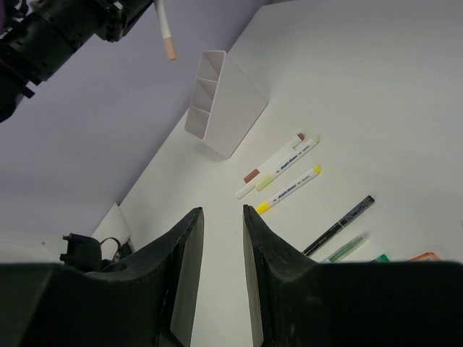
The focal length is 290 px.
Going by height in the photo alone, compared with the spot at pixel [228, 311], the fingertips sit higher.
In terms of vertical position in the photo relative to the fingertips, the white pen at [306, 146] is further up.
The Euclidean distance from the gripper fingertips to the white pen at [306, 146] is 12 in.
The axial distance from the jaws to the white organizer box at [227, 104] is 13 in.
